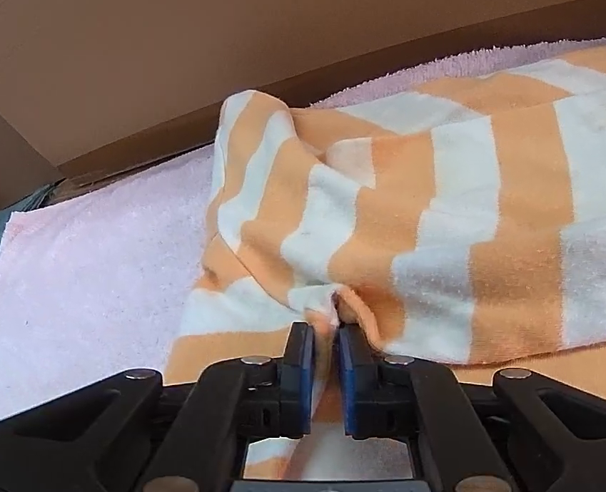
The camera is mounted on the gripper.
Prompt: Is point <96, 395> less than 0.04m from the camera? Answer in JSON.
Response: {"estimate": false}

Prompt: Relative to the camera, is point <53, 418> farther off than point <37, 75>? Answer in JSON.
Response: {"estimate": false}

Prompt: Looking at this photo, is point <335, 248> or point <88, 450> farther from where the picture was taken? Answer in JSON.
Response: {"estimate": "point <335, 248>"}

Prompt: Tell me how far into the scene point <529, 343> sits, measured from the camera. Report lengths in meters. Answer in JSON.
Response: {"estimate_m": 0.134}

